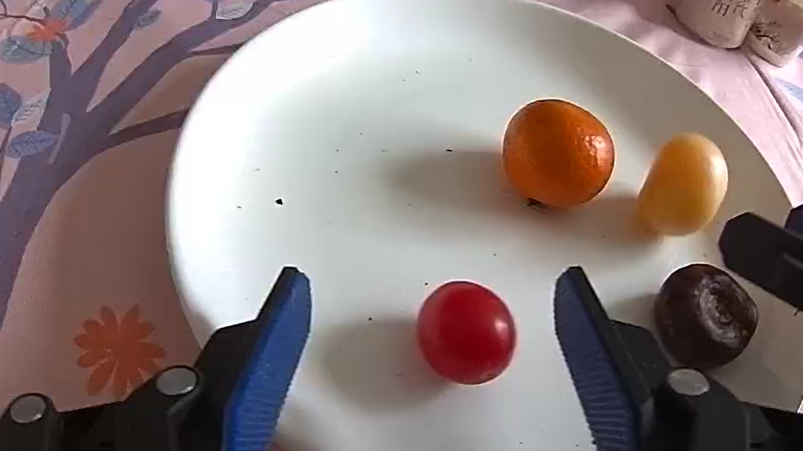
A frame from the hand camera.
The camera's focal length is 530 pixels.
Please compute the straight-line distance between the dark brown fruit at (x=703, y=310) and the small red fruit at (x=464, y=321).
around 3.5in

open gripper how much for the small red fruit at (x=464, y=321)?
around 1.1in

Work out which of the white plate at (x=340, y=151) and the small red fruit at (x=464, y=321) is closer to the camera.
the small red fruit

